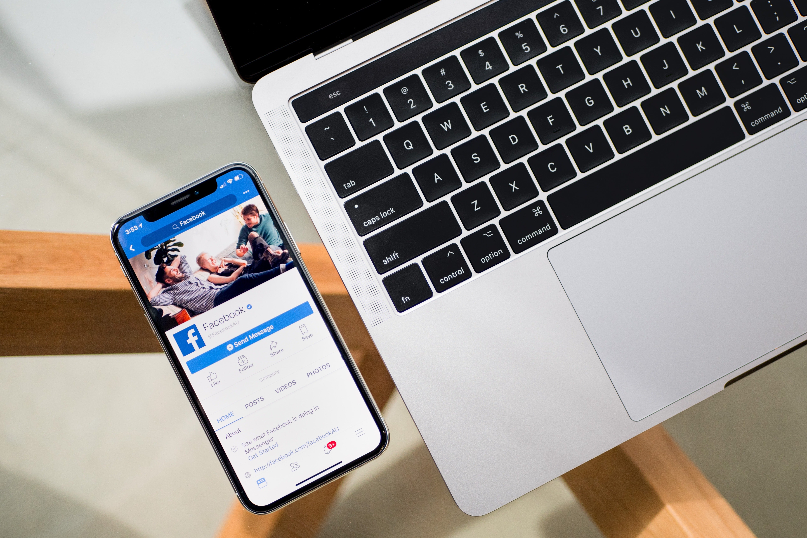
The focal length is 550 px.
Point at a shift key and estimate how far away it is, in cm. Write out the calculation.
Position in the image: (412, 237)
Edges: (369, 258), (454, 216)
Span in pixels = √((454 − 369)² + (258 − 216)²) = 95 px
Real span ≈ 4.0 cm
Distance = focal length × real span / span in pixels = 550 × 4.0 / 95 = 23.2 cm
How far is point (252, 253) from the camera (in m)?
0.253
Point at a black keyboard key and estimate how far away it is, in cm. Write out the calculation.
Position in the image: (645, 168)
Edges: (555, 213), (736, 121)
Span in pixels = √((736 − 555)² + (213 − 121)²) = 203 px
Real span ≈ 8.8 cm
Distance = focal length × real span / span in pixels = 550 × 8.8 / 203 = 23.8 cm
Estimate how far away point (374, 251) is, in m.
0.230
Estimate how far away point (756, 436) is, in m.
0.291
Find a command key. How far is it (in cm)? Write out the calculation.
Position in the image: (762, 109)
Edges: (740, 119), (784, 97)
Span in pixels = √((784 − 740)² + (119 − 97)²) = 49 px
Real span ≈ 2.1 cm
Distance = focal length × real span / span in pixels = 550 × 2.1 / 49 = 23.6 cm
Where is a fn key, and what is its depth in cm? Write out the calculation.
Position in the image: (407, 288)
Edges: (390, 298), (424, 277)
Span in pixels = √((424 − 390)² + (298 − 277)²) = 40 px
Real span ≈ 1.7 cm
Distance = focal length × real span / span in pixels = 550 × 1.7 / 40 = 23.4 cm
